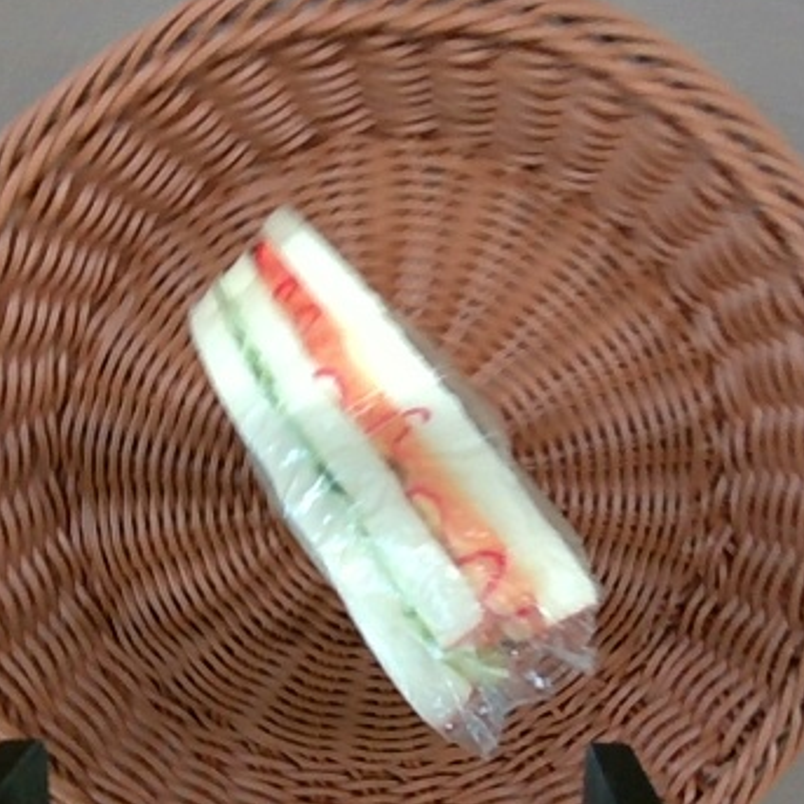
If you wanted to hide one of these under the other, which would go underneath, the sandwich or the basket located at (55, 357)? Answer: the sandwich
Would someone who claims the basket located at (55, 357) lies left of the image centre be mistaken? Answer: no
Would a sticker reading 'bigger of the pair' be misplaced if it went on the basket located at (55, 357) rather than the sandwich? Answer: no
